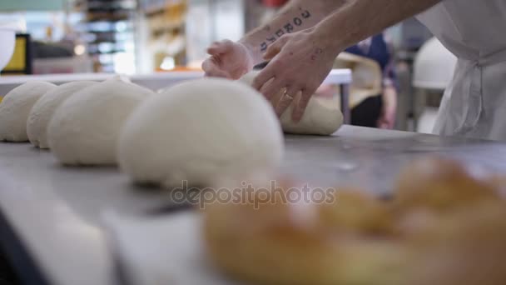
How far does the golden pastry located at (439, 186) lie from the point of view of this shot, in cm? 83.8
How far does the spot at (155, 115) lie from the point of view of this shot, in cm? 104.2
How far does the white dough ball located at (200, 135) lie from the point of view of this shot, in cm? 102.7
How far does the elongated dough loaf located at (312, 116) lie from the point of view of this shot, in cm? 156.1
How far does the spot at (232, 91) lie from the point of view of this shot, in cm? 105.1
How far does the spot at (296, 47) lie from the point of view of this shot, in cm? 147.2
